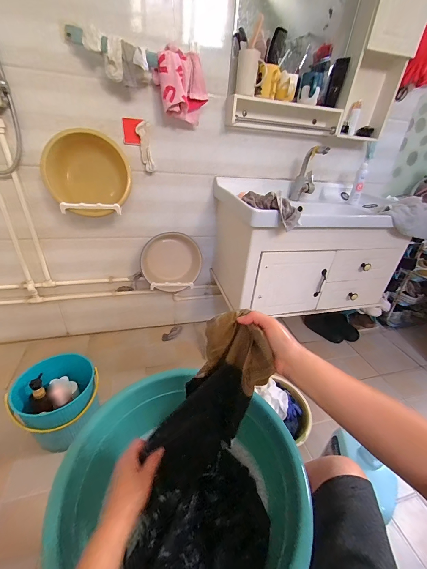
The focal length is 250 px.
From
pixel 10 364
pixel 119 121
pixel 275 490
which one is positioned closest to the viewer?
pixel 275 490

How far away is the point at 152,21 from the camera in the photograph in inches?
33.61

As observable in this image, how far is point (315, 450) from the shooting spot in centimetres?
95.1

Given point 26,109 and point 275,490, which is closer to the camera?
point 275,490

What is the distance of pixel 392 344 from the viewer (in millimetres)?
1583

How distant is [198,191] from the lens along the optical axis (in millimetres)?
1176

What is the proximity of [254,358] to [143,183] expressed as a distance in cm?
102.0

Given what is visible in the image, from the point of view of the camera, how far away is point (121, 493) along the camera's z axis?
1.112ft

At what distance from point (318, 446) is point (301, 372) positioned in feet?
2.740

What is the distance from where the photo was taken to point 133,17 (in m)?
0.840

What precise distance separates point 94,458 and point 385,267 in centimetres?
131.9

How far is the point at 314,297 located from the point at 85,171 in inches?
42.92

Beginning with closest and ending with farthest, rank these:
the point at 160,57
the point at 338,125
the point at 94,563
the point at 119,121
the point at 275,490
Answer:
1. the point at 94,563
2. the point at 275,490
3. the point at 160,57
4. the point at 119,121
5. the point at 338,125

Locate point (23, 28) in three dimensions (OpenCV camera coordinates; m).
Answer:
(-0.607, -0.818, 0.782)

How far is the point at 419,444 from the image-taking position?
0.948 ft

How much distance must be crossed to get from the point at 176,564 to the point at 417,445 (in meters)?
0.437

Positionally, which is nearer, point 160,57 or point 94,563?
point 94,563

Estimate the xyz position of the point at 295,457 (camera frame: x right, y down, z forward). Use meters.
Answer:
(0.155, 0.326, 0.462)

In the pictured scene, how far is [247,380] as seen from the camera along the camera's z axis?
369mm

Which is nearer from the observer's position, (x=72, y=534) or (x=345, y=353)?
(x=72, y=534)

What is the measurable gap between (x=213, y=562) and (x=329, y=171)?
1491mm

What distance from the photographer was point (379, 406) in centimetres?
31.1

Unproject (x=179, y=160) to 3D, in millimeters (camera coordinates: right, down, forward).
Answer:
(-149, -553, 1090)
